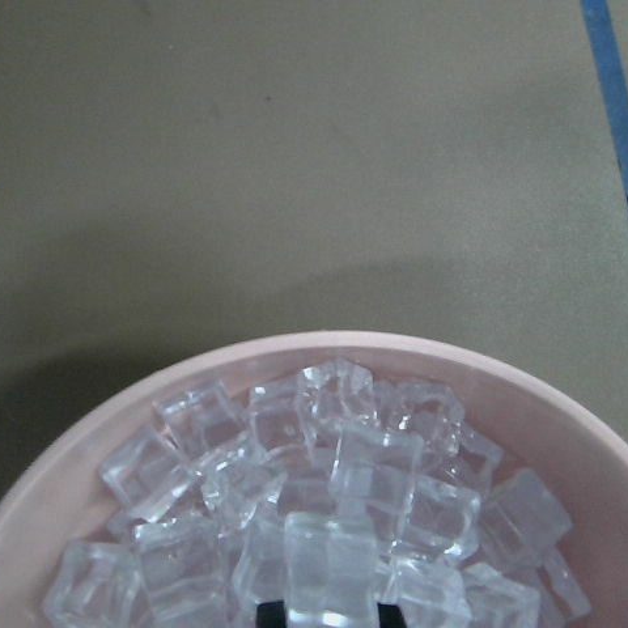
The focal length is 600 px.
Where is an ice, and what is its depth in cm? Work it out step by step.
Pixel: (330, 552)
Edge pixels: (287, 570), (373, 570)
Span in the image = 373 − 287 = 86 px
True span ≈ 2.5 cm
Distance from the camera = focal length × true span / span in the image = 600 × 2.5 / 86 = 17.4 cm
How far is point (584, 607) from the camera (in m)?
0.196
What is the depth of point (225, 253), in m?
0.242
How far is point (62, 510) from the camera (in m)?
0.190
